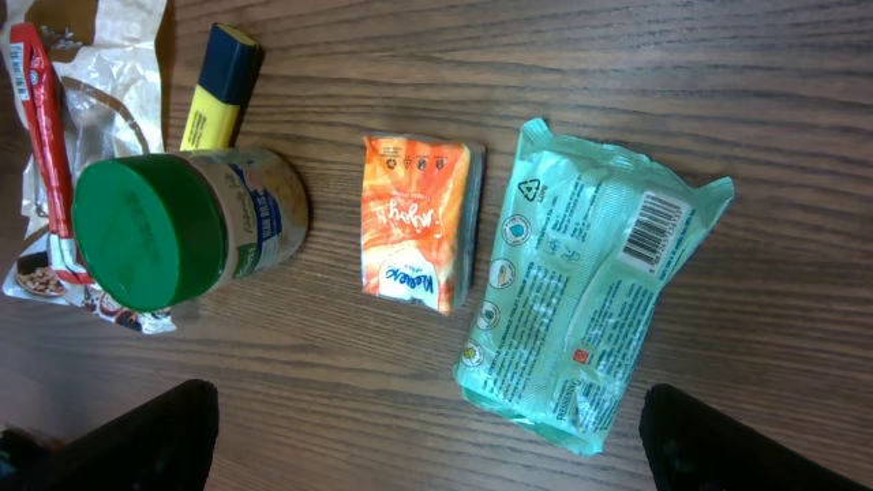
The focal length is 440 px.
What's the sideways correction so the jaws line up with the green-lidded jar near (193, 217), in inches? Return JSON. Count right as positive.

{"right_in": -3.8}

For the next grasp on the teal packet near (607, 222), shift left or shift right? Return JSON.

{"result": "right"}

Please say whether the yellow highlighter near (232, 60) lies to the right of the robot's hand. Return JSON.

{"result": false}

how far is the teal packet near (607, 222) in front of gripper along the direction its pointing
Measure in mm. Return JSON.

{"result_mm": 84}

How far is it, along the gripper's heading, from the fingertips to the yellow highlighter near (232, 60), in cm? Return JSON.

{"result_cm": 16.6}

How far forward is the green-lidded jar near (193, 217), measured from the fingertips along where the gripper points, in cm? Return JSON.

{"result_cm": 9.2}

